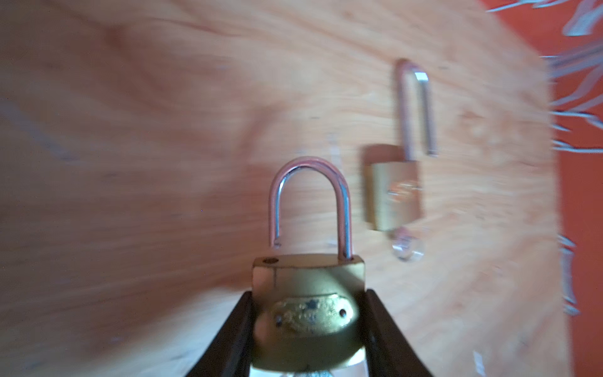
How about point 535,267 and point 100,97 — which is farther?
point 535,267

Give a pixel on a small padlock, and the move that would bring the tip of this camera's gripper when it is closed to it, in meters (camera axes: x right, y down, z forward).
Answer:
(308, 313), offset (0.001, -0.006, -0.018)

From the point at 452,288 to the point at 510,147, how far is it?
23.3cm

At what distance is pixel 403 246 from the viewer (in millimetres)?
178

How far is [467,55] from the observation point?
0.827 ft

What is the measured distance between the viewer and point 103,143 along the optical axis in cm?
8.5

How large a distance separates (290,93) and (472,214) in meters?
0.245

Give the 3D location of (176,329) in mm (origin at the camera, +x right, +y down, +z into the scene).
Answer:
(-59, 63, 95)

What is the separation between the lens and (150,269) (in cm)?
9.1

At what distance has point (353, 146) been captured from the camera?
153 mm

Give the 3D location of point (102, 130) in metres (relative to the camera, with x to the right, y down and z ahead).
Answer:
(-0.083, -0.019, 0.085)

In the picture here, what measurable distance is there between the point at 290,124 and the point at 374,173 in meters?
0.065

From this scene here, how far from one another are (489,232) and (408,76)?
215 millimetres

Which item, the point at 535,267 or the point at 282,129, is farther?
the point at 535,267

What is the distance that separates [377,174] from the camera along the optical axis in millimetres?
145

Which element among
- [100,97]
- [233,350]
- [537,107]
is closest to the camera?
[233,350]

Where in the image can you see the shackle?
[308, 162]

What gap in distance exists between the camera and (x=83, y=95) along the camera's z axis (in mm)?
83

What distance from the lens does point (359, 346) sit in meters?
0.067
